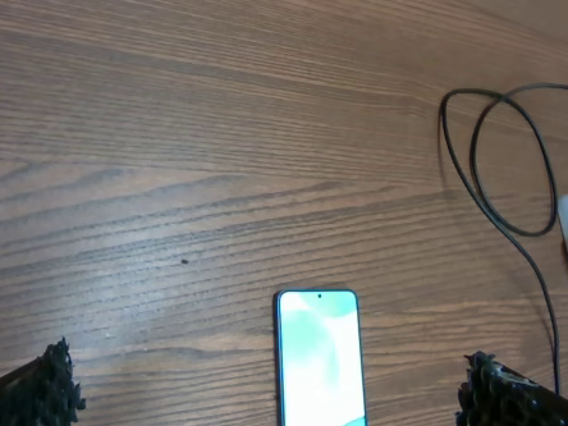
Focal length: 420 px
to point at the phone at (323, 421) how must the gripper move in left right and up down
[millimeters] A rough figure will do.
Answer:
37 to the right; 192 down
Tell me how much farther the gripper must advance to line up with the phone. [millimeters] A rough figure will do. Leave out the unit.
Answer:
146
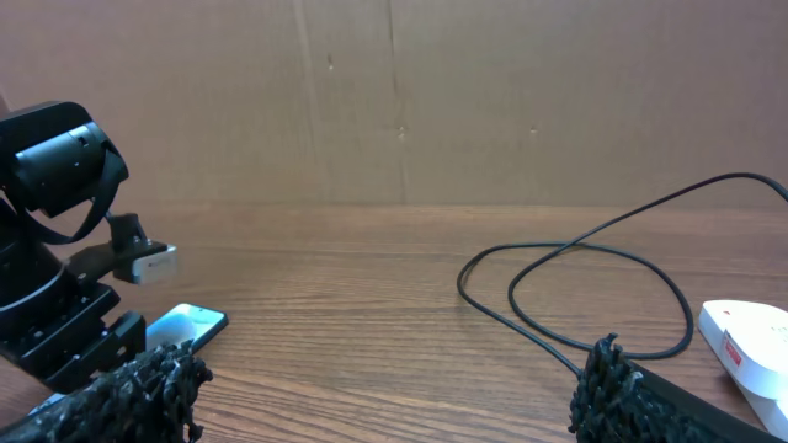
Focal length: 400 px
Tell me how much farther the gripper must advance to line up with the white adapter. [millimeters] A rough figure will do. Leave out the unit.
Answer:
165
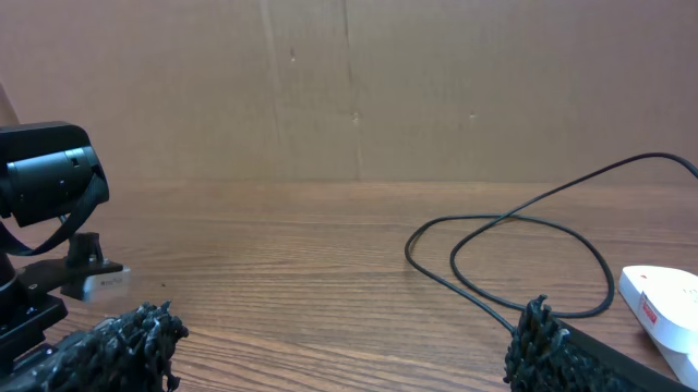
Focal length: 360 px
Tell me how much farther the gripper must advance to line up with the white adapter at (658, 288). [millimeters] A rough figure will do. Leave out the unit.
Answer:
165
